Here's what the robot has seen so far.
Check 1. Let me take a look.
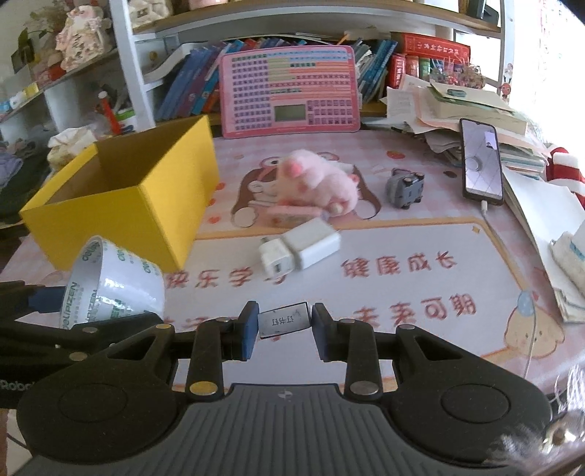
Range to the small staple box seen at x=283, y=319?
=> The camera is 124 millimetres from the small staple box seen at x=283, y=319.
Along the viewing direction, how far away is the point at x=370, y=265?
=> Maybe 282 millimetres.
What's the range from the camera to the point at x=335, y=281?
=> 272 millimetres or so.
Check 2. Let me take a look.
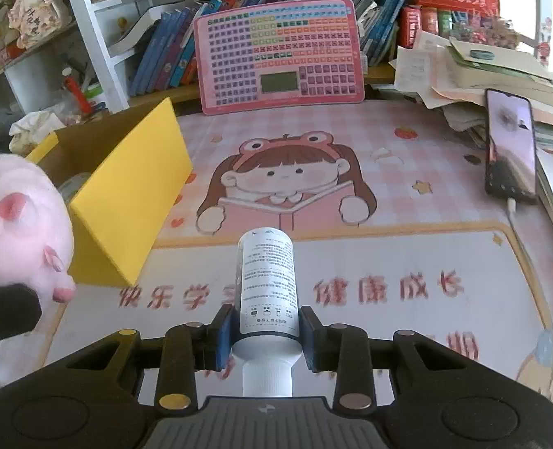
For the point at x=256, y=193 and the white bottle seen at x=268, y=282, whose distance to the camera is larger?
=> That's the point at x=256, y=193.
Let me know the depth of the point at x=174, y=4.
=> Depth: 586 millimetres.
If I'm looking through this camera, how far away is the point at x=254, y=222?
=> About 332 millimetres.
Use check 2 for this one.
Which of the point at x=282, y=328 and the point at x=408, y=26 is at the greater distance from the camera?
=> It would be the point at x=408, y=26.
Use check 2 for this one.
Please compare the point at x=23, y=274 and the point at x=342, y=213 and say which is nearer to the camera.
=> Should be the point at x=23, y=274.
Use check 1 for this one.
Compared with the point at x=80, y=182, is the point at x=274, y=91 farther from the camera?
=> Yes
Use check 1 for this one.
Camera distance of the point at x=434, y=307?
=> Close to 234 millimetres.
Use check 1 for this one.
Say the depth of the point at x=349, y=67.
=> The depth is 511 millimetres.
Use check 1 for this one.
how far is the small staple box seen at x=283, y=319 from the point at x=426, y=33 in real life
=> About 950 millimetres.
